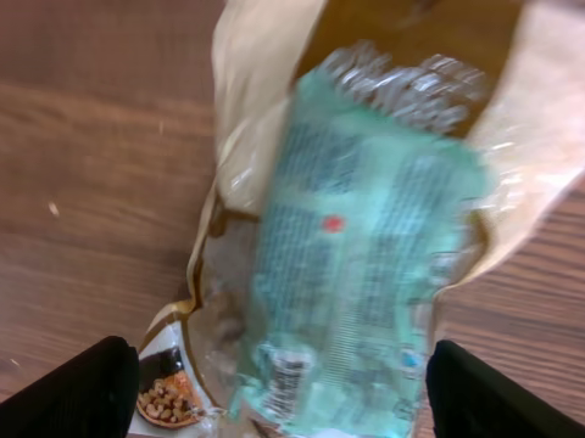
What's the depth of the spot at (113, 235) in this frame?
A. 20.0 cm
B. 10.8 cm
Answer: A. 20.0 cm
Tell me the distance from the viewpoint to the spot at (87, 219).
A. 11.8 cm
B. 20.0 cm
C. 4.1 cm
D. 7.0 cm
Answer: B. 20.0 cm
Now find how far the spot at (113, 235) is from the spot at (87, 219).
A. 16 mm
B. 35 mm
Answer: A. 16 mm
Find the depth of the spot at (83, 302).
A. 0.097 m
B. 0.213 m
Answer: B. 0.213 m
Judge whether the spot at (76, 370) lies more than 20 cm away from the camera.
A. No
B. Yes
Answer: A. No
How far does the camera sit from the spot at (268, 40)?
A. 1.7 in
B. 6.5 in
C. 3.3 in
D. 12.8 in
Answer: B. 6.5 in
